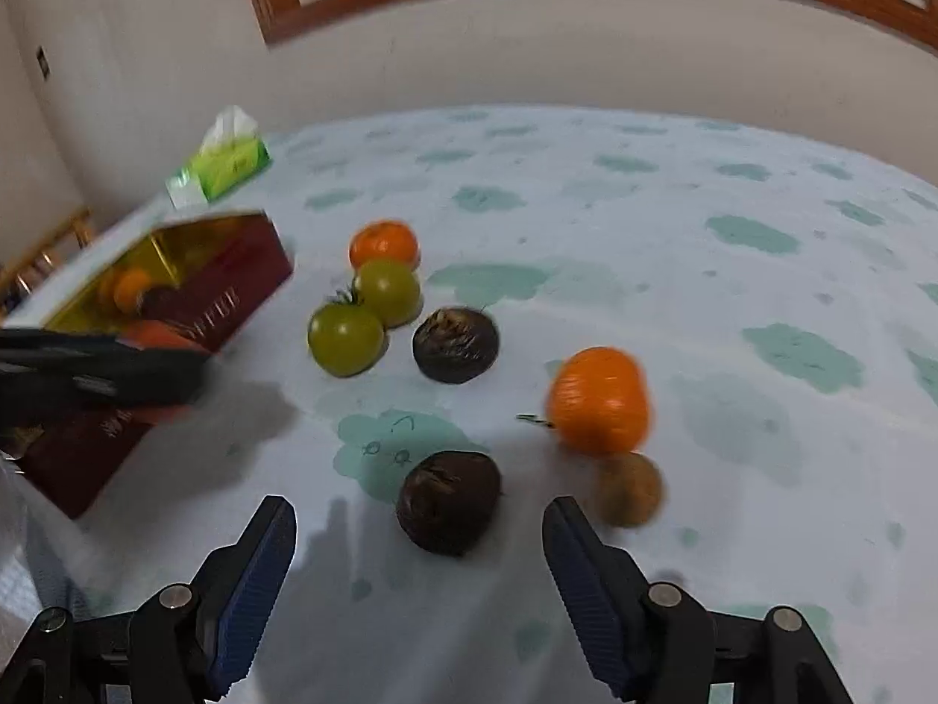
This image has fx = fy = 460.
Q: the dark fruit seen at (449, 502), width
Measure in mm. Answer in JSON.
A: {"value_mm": 33}
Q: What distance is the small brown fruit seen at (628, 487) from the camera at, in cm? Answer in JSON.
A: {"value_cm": 12.8}
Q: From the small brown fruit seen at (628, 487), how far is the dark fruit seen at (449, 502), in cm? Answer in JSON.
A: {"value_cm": 5.6}
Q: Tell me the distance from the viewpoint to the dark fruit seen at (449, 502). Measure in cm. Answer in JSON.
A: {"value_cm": 14.0}
